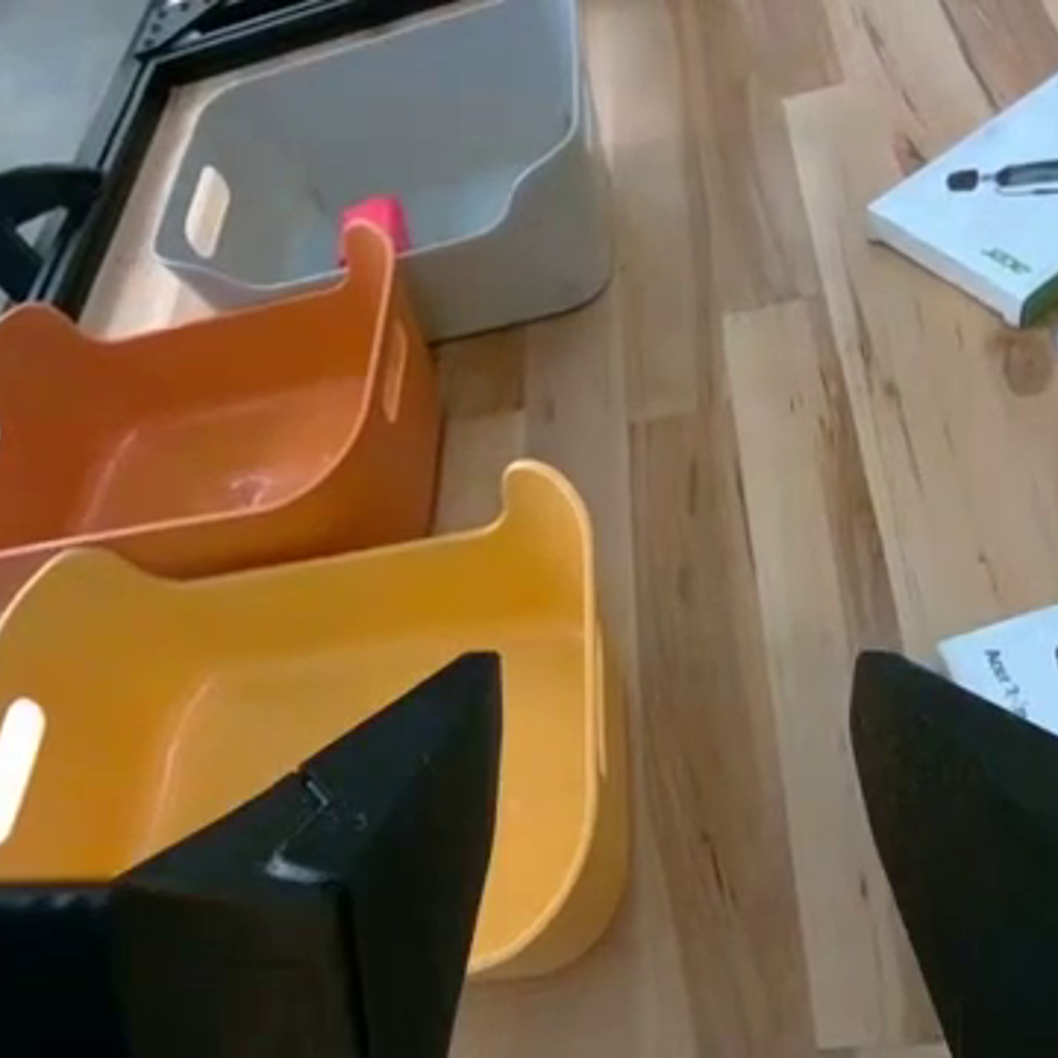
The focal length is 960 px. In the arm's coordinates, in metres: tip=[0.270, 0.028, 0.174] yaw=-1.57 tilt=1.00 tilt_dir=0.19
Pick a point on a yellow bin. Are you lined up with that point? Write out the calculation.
Yellow bin: pixel (168, 689)
Going straight down, the gripper lands at: (845, 998)
Offset right in the picture ≈ -0.231 m
Offset up in the picture ≈ 0.113 m
Picture right, in the arm's axes = (cos(yaw), sin(yaw)) = (cos(-1.57), sin(-1.57)) = (0.001, -1.000)
Picture up, in the arm's axes = (-sin(yaw), cos(yaw)) = (1.000, 0.001)
Move = offset right × picture right + offset up × picture up = -0.231 × (0.001, -1.000) + 0.113 × (1.000, 0.001) = (0.113, 0.231) m
Target = tip + move = (0.270, 0.028) + (0.113, 0.231) = (0.383, 0.259) m
Distance to move = √(0.113² + 0.231²) = 0.257 m
Lined up (within 0.02 m)? 0.257 ≥ 0.02, so no
